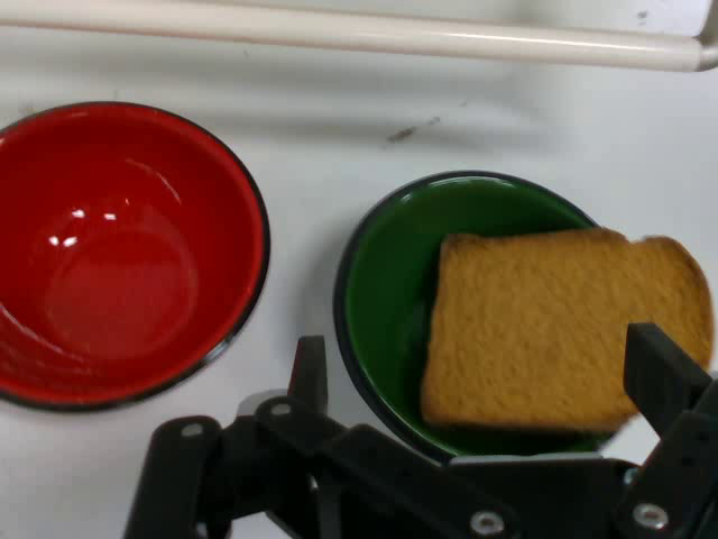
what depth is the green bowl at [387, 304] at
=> ~35.2 cm
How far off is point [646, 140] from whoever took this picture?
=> ~43.3 cm
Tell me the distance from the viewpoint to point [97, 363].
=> ~33.6 cm
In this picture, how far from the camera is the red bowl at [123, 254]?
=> ~36.2 cm
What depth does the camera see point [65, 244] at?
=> ~35.6 cm
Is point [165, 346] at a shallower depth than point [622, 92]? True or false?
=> true
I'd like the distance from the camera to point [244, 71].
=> ~41.5 cm
